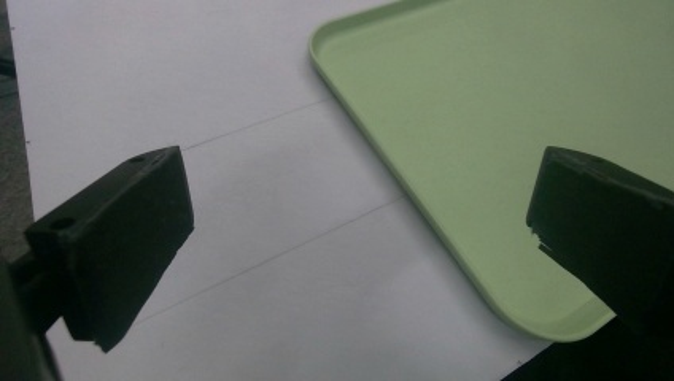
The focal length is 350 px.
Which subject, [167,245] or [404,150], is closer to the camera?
[167,245]

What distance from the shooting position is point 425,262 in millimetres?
191

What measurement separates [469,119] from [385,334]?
0.159 m

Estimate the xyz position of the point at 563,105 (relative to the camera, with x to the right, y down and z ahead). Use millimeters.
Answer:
(172, -64, 258)

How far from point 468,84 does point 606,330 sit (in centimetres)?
17.9

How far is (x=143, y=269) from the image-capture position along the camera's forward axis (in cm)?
7.0

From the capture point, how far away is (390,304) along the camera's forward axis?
0.584ft

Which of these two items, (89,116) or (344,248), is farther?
(89,116)

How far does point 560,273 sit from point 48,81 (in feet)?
1.143

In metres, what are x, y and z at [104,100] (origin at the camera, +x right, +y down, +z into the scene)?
(-0.156, -0.060, 0.230)

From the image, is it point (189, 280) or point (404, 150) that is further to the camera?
point (404, 150)

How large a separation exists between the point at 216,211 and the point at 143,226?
12.9 cm

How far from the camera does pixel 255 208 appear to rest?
7.83 inches

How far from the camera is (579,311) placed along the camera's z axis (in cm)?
18.3

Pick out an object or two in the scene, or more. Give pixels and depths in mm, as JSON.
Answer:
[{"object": "white sheet", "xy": [263, 197], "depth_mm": 203}]

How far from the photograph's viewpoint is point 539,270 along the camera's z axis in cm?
19.3

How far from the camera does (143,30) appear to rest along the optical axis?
0.876 feet

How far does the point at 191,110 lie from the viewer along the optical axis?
0.231 m
